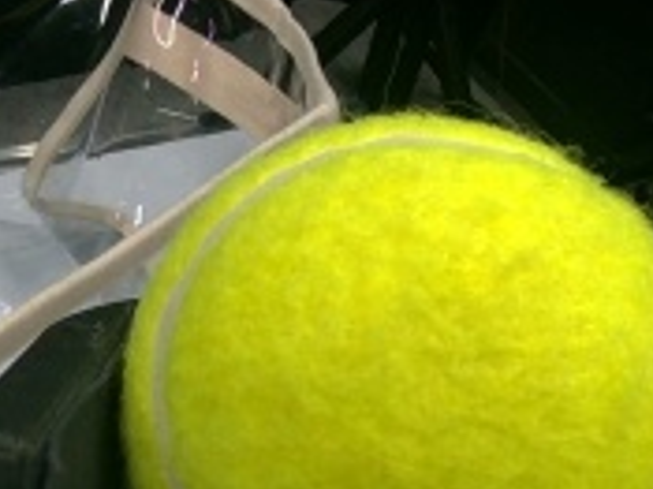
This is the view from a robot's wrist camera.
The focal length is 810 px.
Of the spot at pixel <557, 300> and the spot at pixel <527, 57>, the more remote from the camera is the spot at pixel <527, 57>.
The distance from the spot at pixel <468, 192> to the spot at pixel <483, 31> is 150.6 centimetres.
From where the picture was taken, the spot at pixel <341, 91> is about 161.1 centimetres away.
